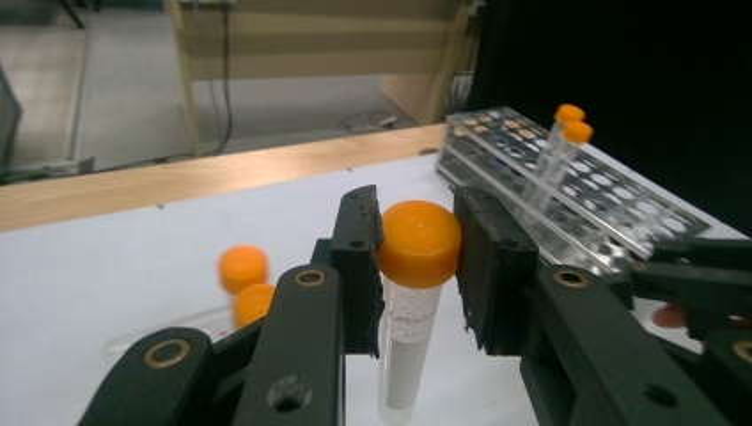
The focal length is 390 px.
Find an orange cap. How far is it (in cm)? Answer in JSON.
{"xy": [243, 263], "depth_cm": 16.4}
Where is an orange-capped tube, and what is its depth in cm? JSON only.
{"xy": [419, 252], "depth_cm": 8.8}
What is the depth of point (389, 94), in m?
2.359
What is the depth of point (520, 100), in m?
1.428
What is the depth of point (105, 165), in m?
1.490
